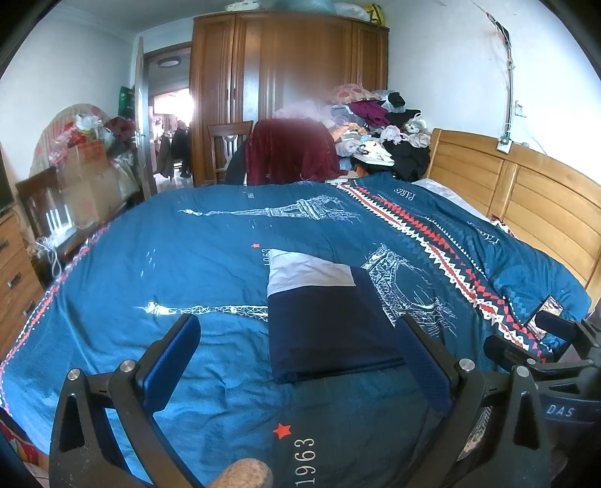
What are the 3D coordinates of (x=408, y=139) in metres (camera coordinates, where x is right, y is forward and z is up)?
(0.807, 1.410, 0.815)

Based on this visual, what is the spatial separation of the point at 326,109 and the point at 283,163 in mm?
732

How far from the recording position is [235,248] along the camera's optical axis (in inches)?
28.47

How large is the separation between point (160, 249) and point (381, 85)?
2.411 m

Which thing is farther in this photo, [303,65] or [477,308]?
[303,65]

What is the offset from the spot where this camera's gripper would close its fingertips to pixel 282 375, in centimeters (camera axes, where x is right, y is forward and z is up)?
(-2.9, 22.1, -18.0)

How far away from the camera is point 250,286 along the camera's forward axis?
1.886ft

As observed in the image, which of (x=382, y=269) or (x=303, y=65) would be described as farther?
(x=303, y=65)

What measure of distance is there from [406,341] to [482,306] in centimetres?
59.4

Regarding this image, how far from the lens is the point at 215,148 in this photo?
188.8cm

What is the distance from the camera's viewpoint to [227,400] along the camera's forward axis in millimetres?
309

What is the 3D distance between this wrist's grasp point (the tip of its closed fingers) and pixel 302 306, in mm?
356

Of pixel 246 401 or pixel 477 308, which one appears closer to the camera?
pixel 246 401

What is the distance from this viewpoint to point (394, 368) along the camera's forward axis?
0.372m

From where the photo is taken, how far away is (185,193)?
1151 mm

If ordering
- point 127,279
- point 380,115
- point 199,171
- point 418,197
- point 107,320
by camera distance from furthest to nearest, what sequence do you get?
point 199,171, point 380,115, point 418,197, point 127,279, point 107,320

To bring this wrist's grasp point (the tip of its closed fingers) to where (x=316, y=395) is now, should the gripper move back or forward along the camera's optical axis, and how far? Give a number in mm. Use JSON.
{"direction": "forward", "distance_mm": 199}

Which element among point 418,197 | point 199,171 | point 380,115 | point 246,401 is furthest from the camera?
point 199,171

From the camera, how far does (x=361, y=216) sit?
947 millimetres

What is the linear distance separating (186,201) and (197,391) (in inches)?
38.45

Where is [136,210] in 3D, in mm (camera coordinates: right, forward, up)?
(-799, 917, 195)

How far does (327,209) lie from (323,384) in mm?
788

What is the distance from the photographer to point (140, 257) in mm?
609

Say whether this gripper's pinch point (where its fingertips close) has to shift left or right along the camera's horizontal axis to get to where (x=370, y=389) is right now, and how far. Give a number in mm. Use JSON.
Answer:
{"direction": "right", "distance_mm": 126}

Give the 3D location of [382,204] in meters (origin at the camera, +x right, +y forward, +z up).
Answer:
(0.416, 1.083, 0.228)

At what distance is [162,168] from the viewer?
352.7 cm

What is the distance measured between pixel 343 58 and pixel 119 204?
243.6cm
